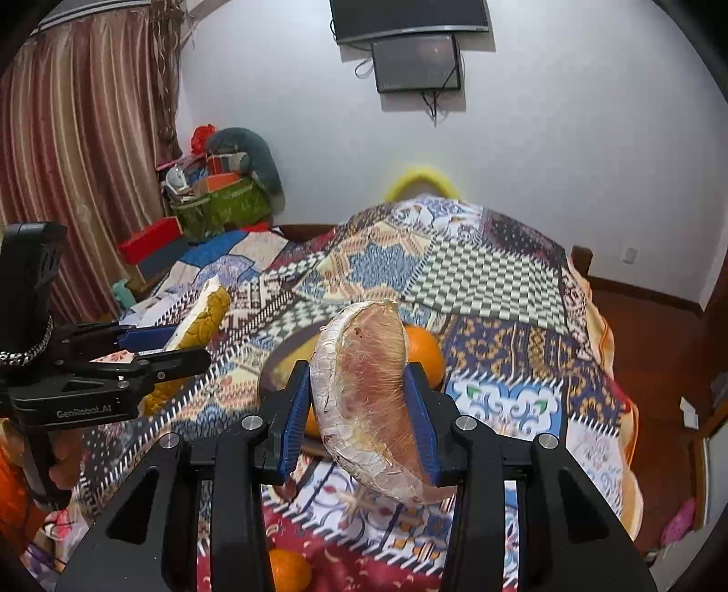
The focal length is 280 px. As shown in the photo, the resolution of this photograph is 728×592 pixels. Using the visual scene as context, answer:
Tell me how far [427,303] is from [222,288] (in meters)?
0.305

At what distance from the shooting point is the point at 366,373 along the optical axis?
10.9cm

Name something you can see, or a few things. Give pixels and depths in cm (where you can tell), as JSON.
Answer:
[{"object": "peeled pomelo segment", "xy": [368, 401], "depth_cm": 10.5}, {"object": "loose orange", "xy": [288, 569]}]

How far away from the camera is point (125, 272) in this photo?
1.326m

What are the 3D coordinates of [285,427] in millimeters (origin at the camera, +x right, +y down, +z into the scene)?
(-21, 37, 76)

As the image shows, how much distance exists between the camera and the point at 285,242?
102.8 centimetres

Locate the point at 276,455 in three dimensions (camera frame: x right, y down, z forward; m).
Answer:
(-0.022, 0.042, 0.067)

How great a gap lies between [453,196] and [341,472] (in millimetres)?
1385

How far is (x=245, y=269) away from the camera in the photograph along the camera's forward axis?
36.65 inches

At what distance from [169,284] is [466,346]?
39.96 inches

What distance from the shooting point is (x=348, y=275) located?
1.593 ft

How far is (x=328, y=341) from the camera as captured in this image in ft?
0.361

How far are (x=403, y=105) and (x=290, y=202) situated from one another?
0.932 meters

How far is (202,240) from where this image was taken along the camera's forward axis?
1535 millimetres

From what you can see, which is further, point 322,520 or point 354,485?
point 354,485

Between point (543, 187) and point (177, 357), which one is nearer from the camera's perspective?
point (177, 357)

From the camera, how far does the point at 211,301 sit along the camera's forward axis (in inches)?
6.82

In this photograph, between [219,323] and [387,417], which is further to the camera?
[219,323]
